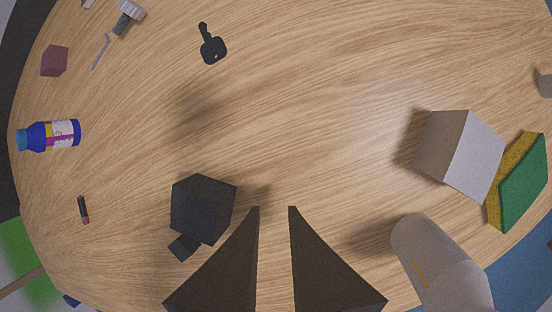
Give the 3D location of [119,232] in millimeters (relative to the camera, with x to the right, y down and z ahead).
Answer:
(-232, 113, 235)

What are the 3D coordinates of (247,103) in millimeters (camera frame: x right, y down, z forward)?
(-24, -45, 174)

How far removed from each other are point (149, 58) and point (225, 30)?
0.09 meters

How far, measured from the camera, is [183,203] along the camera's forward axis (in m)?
0.15

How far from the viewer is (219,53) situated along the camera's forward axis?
168mm

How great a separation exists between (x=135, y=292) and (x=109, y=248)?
0.09 m

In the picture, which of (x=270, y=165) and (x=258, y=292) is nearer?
(x=270, y=165)

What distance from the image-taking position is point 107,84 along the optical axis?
0.20m

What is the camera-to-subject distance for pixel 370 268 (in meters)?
0.18

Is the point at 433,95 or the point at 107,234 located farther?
the point at 107,234

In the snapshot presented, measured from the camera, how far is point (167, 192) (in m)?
0.20

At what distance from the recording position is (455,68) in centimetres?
13.4

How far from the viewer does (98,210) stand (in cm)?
23.9

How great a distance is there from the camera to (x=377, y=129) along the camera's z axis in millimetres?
159

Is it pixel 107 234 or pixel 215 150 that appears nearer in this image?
pixel 215 150

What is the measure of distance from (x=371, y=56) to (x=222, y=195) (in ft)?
0.55

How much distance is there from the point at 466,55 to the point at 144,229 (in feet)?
1.37
